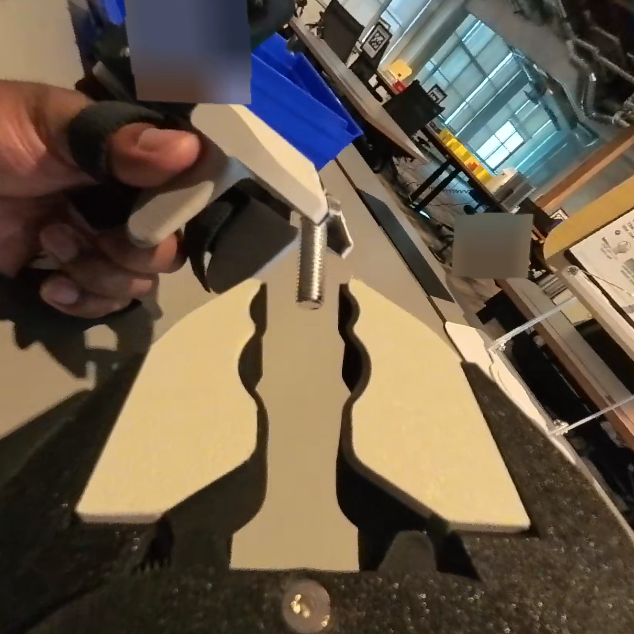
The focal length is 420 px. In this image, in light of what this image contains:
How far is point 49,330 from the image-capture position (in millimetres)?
200

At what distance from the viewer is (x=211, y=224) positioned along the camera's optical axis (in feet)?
0.634

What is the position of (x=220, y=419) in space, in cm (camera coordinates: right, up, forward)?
(-1.8, -1.8, 7.6)

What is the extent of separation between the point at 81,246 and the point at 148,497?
15.5 cm

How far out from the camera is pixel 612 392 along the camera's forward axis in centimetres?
175.1

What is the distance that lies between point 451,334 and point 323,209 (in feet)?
1.597

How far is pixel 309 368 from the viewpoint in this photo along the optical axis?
1.059 feet

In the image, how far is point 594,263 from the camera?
587 mm

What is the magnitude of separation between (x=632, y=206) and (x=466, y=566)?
0.690 meters

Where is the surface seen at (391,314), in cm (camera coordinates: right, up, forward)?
(1.9, 0.1, 10.8)

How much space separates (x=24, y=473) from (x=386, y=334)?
74mm

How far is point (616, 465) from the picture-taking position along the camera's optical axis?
1521mm

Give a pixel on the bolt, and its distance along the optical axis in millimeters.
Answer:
(311, 265), 134 millimeters

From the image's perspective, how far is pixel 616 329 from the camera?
0.555 metres

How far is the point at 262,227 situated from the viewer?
18.3 cm
